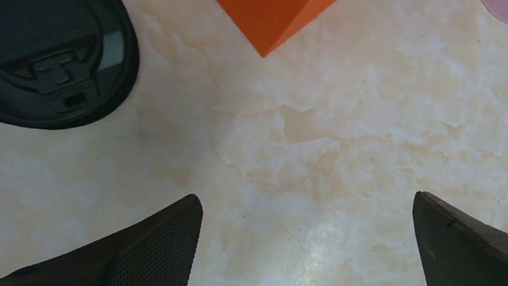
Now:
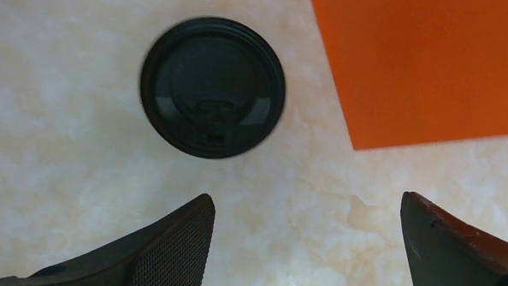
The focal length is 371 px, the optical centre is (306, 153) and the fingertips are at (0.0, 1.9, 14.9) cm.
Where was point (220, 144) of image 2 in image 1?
[84, 104]
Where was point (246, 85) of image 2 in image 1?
[82, 24]
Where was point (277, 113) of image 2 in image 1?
[133, 42]
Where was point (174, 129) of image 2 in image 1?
[17, 108]
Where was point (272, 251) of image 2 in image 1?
[216, 199]
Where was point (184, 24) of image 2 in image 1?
out of view
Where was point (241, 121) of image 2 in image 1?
[97, 68]
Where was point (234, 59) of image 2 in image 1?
out of view
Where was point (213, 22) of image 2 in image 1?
out of view
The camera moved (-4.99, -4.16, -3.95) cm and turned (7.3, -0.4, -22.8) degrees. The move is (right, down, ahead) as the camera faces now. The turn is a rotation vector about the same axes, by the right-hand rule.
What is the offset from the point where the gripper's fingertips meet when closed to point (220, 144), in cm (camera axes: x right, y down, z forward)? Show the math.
Match in image 1: (84, 104)
Lens distortion: small
Without the rotation = (84, 104) rotated by (-7.3, 0.4, 22.8) degrees = (119, 71)
Shift in x = 119 - 220 = -101 px
Pixels from centre = 119 - 306 = -187 px
Depth = (focal length · move right - pixels from centre · move ahead) / shift = (371 · (-4.99) - (-187) · (-3.95)) / (-101) = (-1851.29 - 738.65) / (-101) = -2589.94 / (-101) = 25.6 cm
Right of the camera = (x - centre x) · depth / focal length = (220 - 306) · 25.6 / 371 = -5.9 cm
Down from the camera = (y - centre y) · depth / focal length = (144 - 153) · 25.6 / 371 = -0.6 cm
Offset = (right, down, depth) - fingertips = (-5.9, -0.6, 25.6) - (0.0, 1.9, 14.9) = (-5.9, -2.5, 10.7) cm
Between the fingers? no
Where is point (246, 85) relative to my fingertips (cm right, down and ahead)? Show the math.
Match in image 1: (82, 24)
Lens distortion: small
Without the rotation = (82, 24) rotated by (-7.3, 0.4, 22.8) degrees = (151, 3)
Shift in x = 151 - 246 = -95 px
Pixels from centre = 151 - 306 = -155 px
Depth = (focal length · move right - pixels from centre · move ahead) / shift = (371 · (-4.99) - (-155) · (-3.95)) / (-95) = (-1851.29 - 612.25) / (-95) = -2463.54 / (-95) = 25.9 cm
Right of the camera = (x - centre x) · depth / focal length = (246 - 306) · 25.9 / 371 = -4.2 cm
Down from the camera = (y - centre y) · depth / focal length = (85 - 153) · 25.9 / 371 = -4.7 cm
Offset = (right, down, depth) - fingertips = (-4.2, -4.7, 25.9) - (0.0, 1.9, 14.9) = (-4.2, -6.6, 11.0) cm
Between the fingers? no
